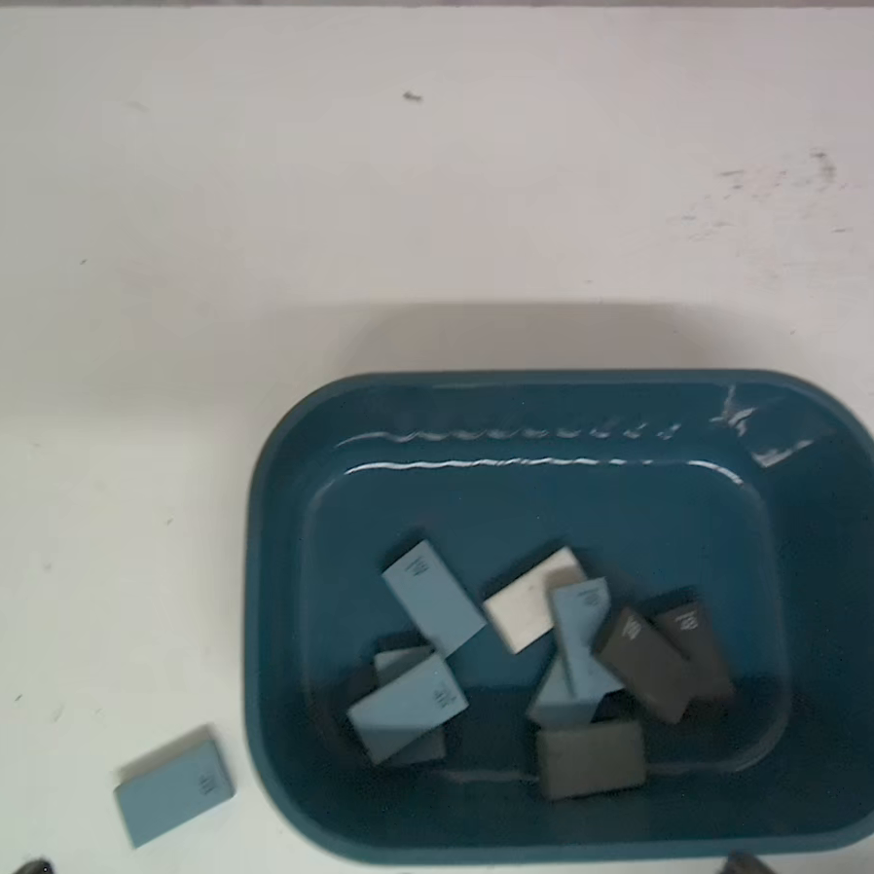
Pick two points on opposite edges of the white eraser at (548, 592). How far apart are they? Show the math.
Real span ~ 4.6 cm
Edge pixels: (497, 630), (581, 569)
Apparent span = sqrt((581 - 497)**2 + (630 - 569)**2) = 104 px
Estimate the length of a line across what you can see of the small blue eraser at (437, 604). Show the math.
Real span ~ 4.4 cm
Edge pixels: (402, 557), (464, 641)
Apparent span = sqrt((464 - 402)**2 + (641 - 557)**2) = 104 px
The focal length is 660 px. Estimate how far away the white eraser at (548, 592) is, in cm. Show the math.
Depth = focal length * real span / apparent span = 660 * 4.6 / 104 = 29.2 cm
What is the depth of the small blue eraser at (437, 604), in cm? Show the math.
Depth = focal length * real span / apparent span = 660 * 4.4 / 104 = 27.9 cm
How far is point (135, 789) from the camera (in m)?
0.27
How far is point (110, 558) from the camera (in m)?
0.30
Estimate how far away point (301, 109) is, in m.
0.35
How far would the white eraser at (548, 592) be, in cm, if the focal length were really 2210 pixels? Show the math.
Depth = focal length * real span / apparent span = 2210 * 4.6 / 104 = 97.8 cm
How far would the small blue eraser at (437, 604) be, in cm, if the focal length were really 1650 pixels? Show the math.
Depth = focal length * real span / apparent span = 1650 * 4.4 / 104 = 69.8 cm
